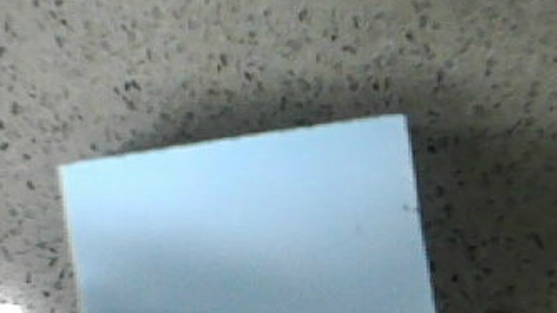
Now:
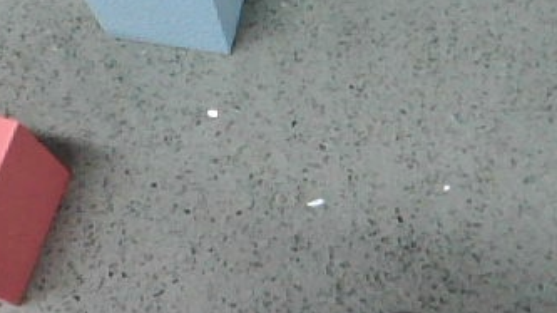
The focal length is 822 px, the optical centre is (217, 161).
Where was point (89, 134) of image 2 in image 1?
out of view
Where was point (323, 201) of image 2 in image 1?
out of view
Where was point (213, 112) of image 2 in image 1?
out of view
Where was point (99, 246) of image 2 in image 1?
out of view
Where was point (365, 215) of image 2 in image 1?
out of view
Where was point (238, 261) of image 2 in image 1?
out of view
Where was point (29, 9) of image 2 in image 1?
out of view
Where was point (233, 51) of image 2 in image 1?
out of view
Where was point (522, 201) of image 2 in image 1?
out of view
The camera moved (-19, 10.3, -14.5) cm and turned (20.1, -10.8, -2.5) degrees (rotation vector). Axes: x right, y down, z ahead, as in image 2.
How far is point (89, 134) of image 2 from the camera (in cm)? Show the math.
Same point in image 1: out of view, so can't triangulate
Depth: about 36.9 cm
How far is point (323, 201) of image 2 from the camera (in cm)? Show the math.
Same point in image 1: out of view, so can't triangulate
Depth: about 34.2 cm
